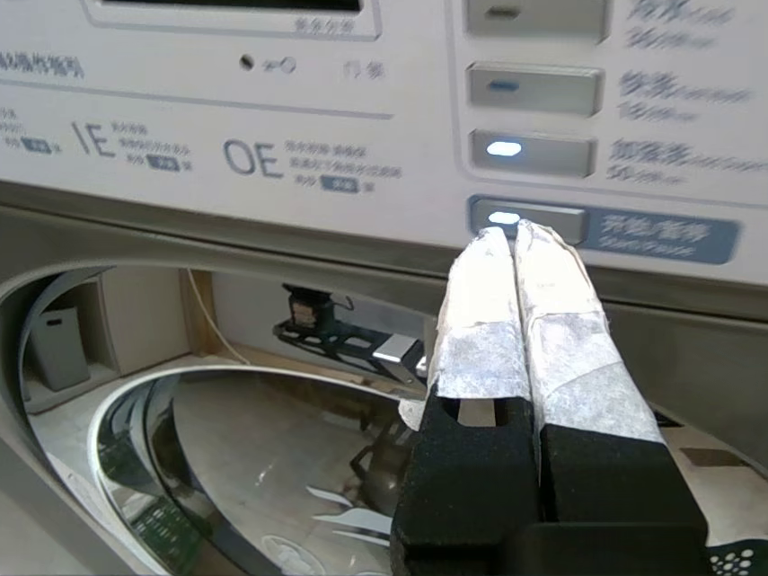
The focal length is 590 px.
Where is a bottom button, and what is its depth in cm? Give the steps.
Pixel: (491, 212)
Edge pixels: (470, 214), (587, 228)
Apparent span = sqrt((587 - 470)^2 + (228 - 214)^2) = 118 px
Actual span: about 2.8 cm
Depth = focal length * actual span / apparent span = 590 * 2.8 / 118 = 14.0 cm
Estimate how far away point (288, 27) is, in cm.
13.0
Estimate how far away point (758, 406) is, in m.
0.15
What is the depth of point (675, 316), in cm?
14.9
